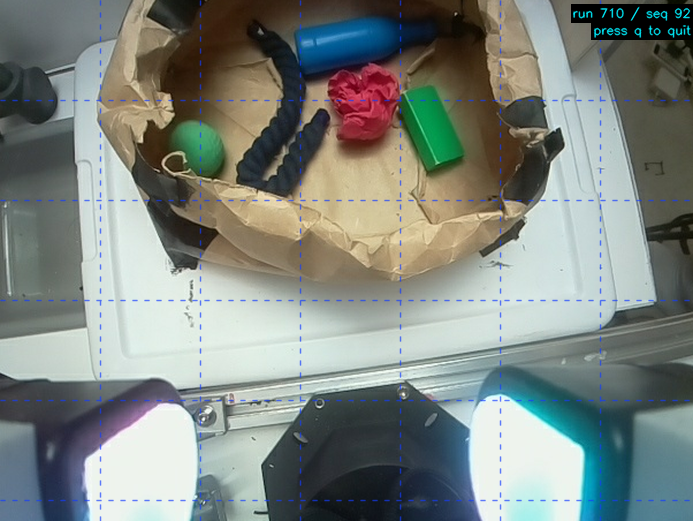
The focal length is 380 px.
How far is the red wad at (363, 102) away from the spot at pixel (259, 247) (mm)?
around 138 millimeters
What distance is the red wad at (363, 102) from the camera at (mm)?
around 265 millimeters
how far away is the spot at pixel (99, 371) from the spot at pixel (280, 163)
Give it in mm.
around 217 millimeters
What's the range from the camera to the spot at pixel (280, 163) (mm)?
around 292 millimeters
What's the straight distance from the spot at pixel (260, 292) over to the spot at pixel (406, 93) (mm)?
around 186 millimeters
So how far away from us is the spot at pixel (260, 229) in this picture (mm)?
around 180 millimeters
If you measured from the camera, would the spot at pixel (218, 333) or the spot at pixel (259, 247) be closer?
the spot at pixel (259, 247)
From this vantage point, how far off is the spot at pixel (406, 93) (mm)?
around 286 millimeters
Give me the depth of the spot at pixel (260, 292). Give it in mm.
around 289 millimeters
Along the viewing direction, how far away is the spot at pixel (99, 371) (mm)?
around 278 millimeters
